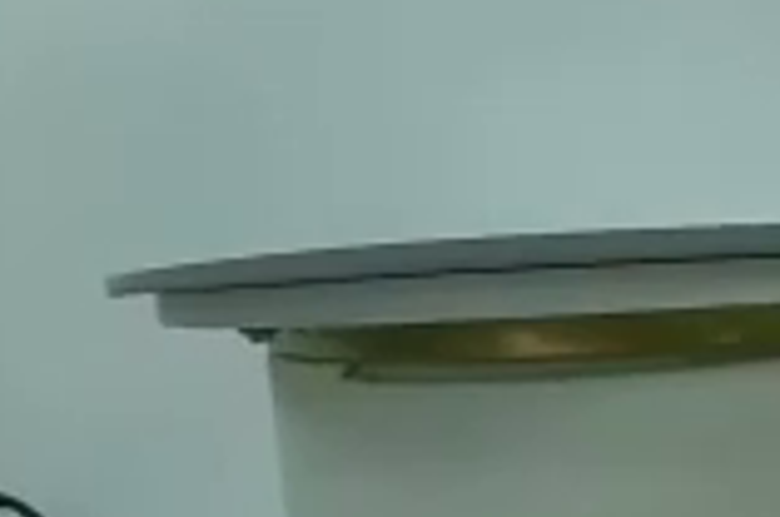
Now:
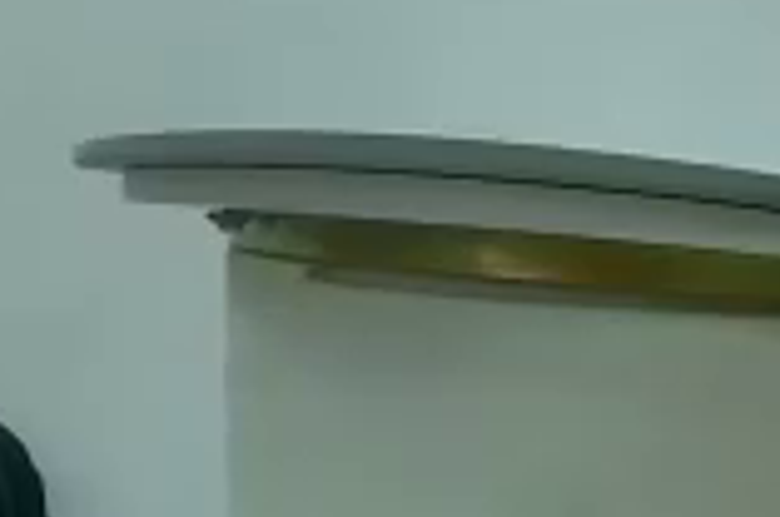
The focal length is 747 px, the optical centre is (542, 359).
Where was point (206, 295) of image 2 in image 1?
[253, 402]
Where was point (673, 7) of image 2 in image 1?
[675, 45]
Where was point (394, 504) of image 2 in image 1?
out of view
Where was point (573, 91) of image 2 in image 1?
[590, 144]
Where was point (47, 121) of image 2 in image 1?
[85, 241]
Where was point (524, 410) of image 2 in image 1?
[573, 483]
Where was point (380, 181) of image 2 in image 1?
[396, 286]
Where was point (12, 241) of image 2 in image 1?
[66, 360]
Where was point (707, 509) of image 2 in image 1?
out of view
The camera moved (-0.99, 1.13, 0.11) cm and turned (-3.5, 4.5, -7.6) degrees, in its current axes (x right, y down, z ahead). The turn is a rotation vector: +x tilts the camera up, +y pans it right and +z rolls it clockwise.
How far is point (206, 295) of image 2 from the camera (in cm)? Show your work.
In image 1: (253, 402)
Lens distortion: too large to triangulate
Depth by eye ≈ 84.6 cm
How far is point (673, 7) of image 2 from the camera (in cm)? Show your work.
In image 1: (675, 45)
Lens distortion: too large to triangulate
Depth by eye ≈ 78.3 cm
